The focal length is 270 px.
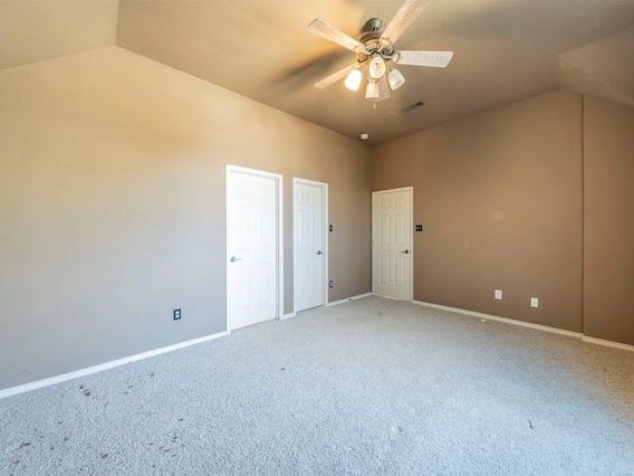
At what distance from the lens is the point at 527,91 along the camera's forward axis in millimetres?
3160

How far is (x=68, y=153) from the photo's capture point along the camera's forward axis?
2.31 metres

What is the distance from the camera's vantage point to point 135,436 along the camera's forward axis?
64.7 inches

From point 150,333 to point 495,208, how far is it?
14.7 ft

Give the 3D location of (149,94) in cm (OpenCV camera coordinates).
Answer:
(-168, -144, 271)

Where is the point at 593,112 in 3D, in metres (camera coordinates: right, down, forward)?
(3.04, -1.38, 2.86)

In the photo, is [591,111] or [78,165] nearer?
[78,165]

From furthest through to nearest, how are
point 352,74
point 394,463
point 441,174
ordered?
point 441,174 > point 352,74 > point 394,463

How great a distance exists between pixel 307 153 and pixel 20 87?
2.99 meters

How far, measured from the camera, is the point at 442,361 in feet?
8.23

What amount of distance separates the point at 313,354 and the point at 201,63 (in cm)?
318

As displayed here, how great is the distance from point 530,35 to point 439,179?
216 cm

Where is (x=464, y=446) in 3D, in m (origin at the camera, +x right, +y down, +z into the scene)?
(0.85, 1.19, 1.51)

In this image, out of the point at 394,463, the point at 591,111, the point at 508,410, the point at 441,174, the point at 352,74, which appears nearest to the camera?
the point at 394,463

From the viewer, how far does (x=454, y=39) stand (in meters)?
2.30

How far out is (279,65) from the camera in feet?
9.06

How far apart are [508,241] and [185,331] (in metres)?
4.19

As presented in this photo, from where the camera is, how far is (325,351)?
2768mm

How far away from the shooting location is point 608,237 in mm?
2797

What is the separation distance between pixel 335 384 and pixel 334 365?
313 mm

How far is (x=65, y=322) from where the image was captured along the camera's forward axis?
229cm

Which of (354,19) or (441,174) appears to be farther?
(441,174)

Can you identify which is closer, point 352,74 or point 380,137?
point 352,74
